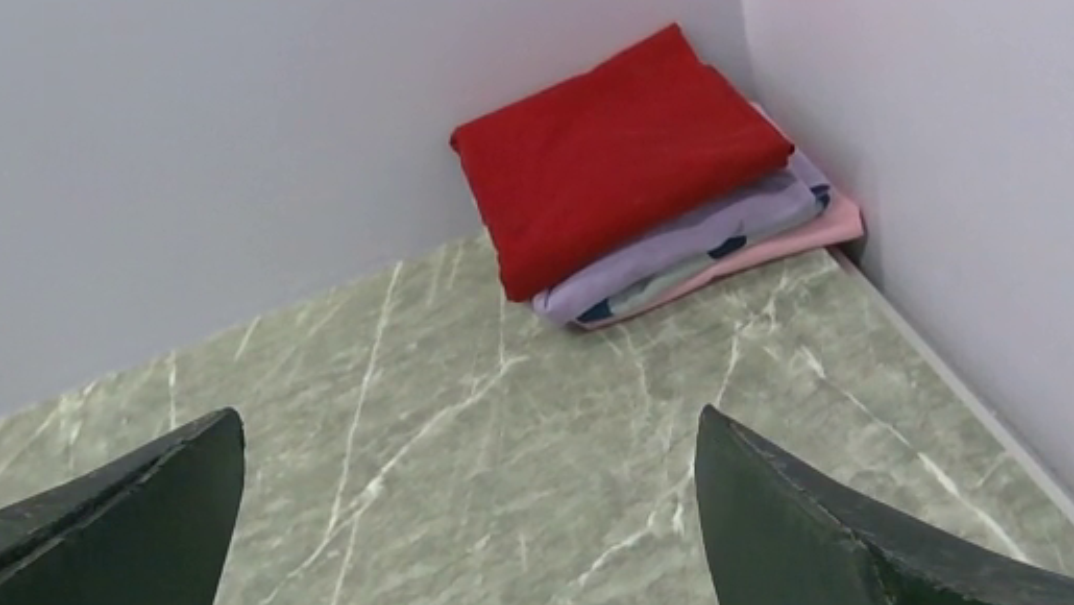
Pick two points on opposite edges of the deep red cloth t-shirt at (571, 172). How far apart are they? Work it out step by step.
Physical size ≈ 21.3 cm
Edge pixels: (482, 219), (733, 87)
Size in the image = √((733 − 482)² + (219 − 87)²) = 284 px
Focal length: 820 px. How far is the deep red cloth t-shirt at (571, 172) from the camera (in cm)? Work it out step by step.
Distance from the camera = focal length × physical size ÷ size in the image = 820 × 21.3 ÷ 284 = 61.5 cm
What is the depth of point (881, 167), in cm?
54.6
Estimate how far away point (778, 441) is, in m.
0.50
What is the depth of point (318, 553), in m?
0.55
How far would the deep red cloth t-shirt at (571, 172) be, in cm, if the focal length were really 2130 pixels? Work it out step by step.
Distance from the camera = focal length × physical size ÷ size in the image = 2130 × 21.3 ÷ 284 = 159.8 cm
